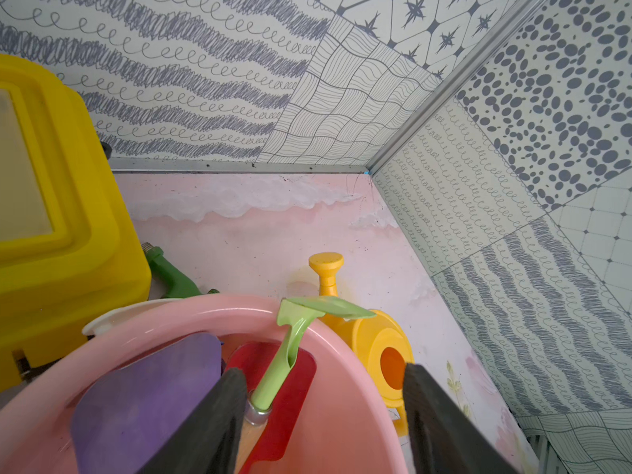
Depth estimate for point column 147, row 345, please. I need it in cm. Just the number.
13.8

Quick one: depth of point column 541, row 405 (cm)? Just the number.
58.7

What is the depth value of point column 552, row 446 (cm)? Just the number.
58.4

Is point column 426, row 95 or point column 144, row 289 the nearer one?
point column 144, row 289

